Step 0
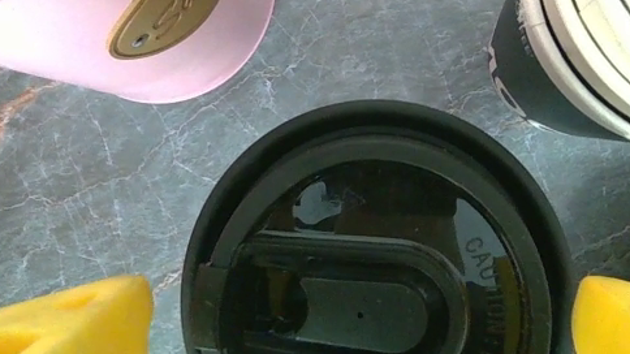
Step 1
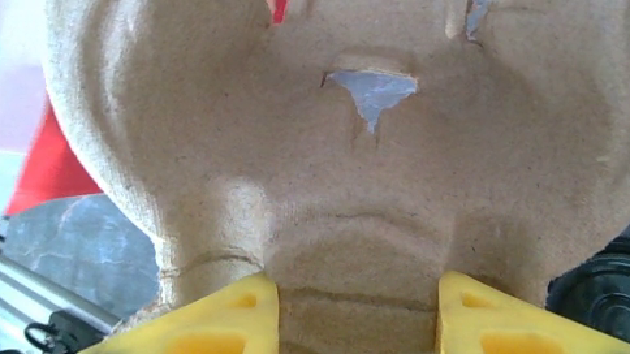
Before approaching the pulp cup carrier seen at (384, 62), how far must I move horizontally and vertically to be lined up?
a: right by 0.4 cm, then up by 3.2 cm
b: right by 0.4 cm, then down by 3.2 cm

a

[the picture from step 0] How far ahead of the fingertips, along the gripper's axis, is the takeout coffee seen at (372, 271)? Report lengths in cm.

1.0 cm

